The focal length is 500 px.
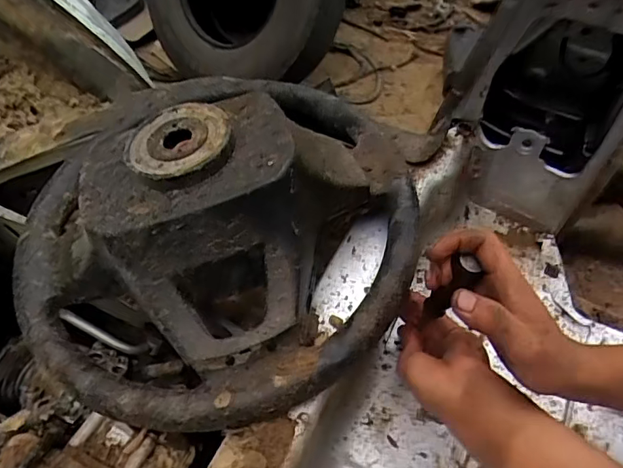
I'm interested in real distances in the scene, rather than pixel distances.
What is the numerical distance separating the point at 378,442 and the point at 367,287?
16.3cm

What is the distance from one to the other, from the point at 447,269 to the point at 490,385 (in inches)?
3.78

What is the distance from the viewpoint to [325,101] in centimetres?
53.4

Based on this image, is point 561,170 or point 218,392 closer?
point 218,392

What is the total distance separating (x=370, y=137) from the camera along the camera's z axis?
1.657ft

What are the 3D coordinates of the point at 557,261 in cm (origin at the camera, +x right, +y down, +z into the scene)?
(30.3, 3.4, 60.2)

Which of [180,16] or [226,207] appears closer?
[226,207]

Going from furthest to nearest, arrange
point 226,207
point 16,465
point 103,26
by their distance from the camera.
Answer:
point 103,26
point 16,465
point 226,207

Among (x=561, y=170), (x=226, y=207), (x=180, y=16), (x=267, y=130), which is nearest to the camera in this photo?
(x=226, y=207)

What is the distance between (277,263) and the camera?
0.39 m

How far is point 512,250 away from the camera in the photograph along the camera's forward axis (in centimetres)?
61.2

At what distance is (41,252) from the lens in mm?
472

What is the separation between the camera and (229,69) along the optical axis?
225.5 cm

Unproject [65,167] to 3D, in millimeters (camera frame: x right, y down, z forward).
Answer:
(-249, -67, 517)

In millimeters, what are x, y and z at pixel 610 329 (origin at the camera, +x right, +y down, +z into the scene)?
(338, 108, 549)

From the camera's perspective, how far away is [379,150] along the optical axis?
50.9 cm

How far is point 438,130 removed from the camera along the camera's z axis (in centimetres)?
57.6

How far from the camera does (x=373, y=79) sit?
2.18m

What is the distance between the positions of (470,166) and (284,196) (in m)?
0.31

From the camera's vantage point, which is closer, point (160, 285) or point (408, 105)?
point (160, 285)

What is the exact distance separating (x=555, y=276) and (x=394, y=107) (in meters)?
1.59

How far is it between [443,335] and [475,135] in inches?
9.76

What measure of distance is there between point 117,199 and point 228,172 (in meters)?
0.09
